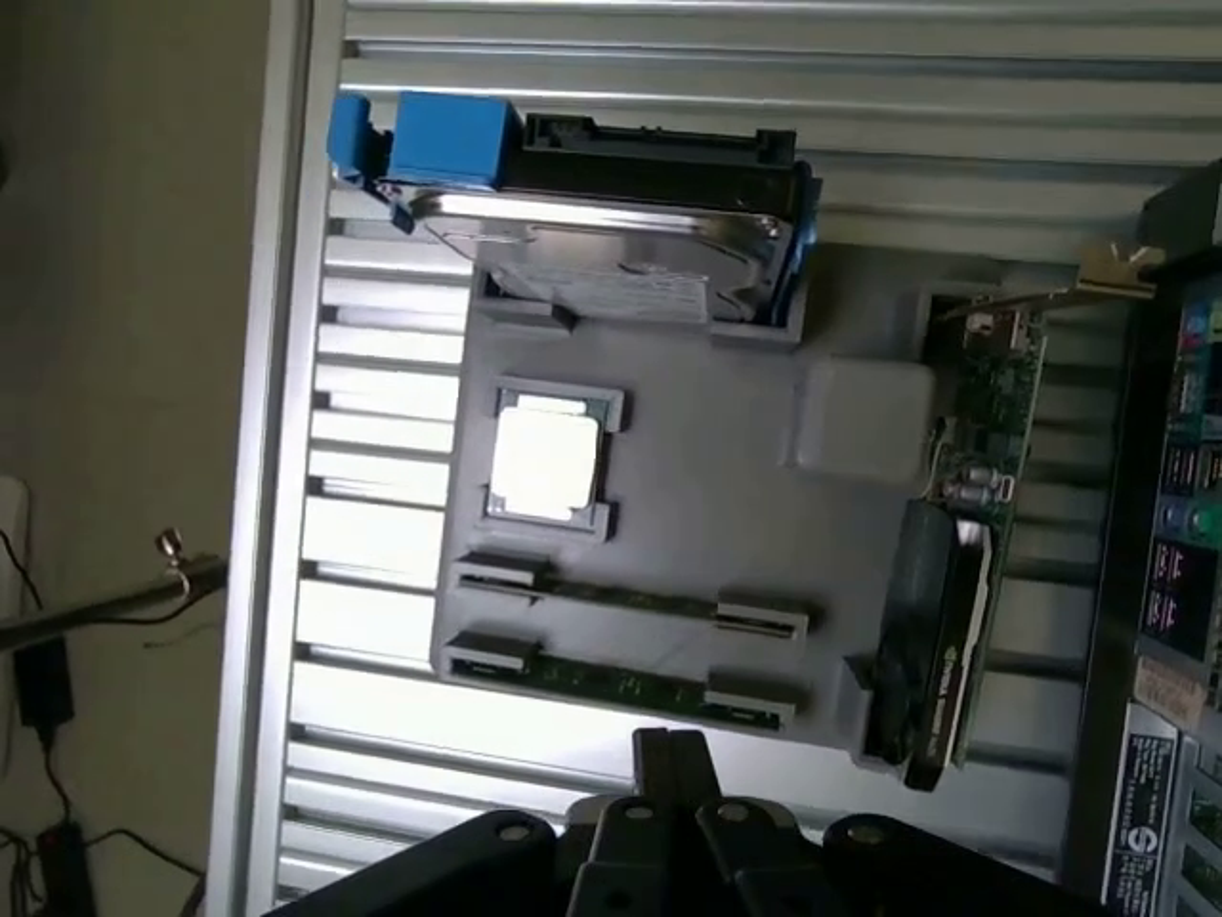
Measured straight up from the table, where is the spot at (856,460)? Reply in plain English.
It's 146 mm up.
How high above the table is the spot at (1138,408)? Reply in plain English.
Its height is 16 mm.
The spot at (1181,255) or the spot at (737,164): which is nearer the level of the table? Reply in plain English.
It's the spot at (1181,255).
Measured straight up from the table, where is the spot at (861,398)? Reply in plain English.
It's 146 mm up.
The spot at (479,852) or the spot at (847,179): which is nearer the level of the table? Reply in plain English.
The spot at (847,179) is lower.
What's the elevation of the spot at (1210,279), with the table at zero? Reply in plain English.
It's 35 mm up.
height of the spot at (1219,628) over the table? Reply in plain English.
It's 61 mm up.
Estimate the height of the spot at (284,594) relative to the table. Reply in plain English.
Its height is 0 mm.
